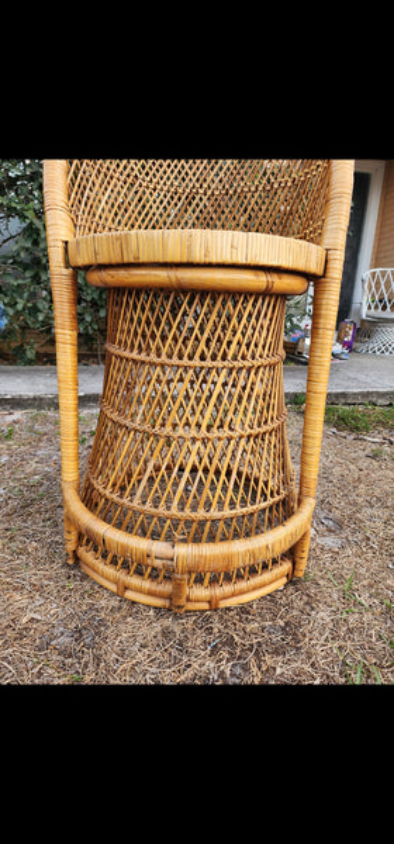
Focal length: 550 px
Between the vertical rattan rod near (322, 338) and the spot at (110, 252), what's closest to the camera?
the spot at (110, 252)

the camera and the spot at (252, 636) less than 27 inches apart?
no

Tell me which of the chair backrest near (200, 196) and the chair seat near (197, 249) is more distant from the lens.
the chair backrest

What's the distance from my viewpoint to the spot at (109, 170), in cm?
111.2 centimetres

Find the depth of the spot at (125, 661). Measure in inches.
35.2 inches

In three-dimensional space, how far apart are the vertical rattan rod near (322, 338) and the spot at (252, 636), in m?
0.548 metres

